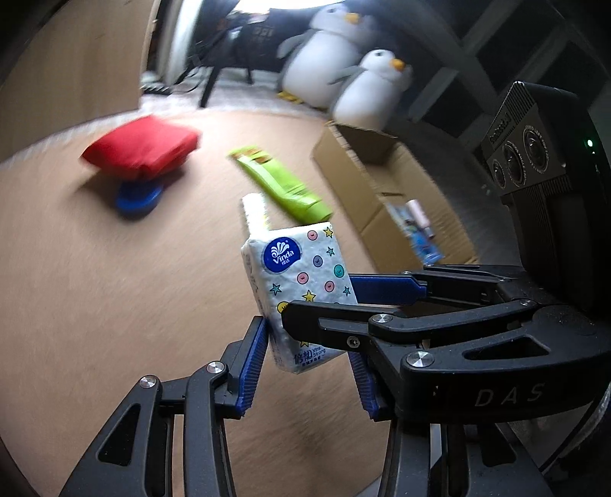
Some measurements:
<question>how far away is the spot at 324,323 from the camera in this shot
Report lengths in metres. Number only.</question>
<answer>0.094</answer>
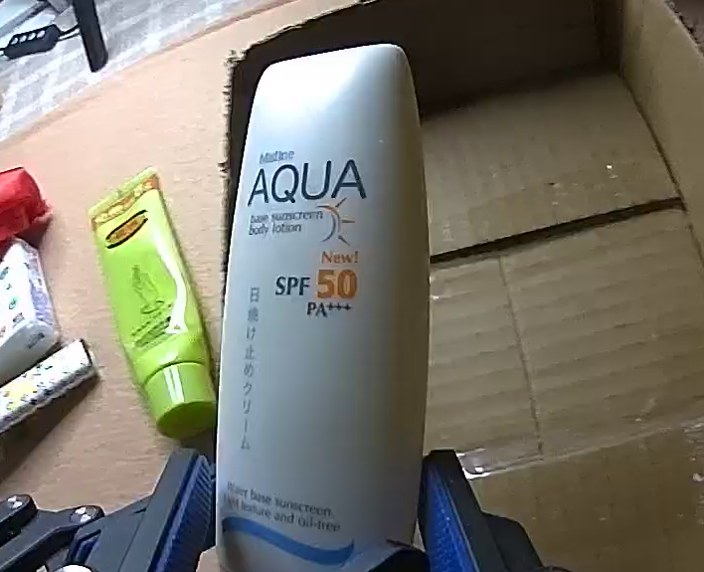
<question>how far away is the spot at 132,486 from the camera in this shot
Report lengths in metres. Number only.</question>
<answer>0.244</answer>
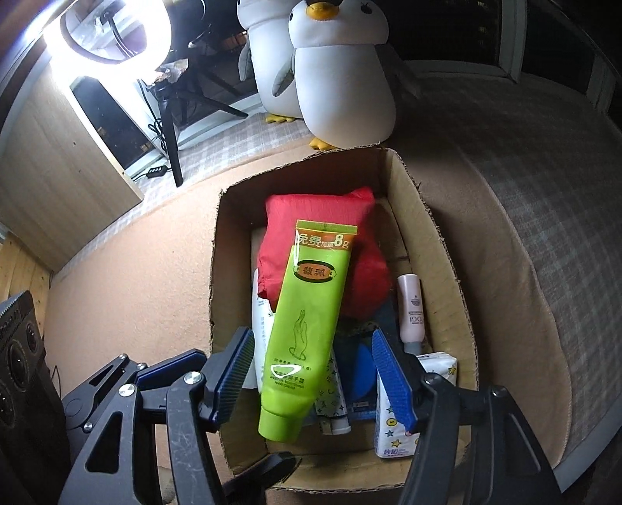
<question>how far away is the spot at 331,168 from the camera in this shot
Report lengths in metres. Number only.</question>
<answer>0.212</answer>
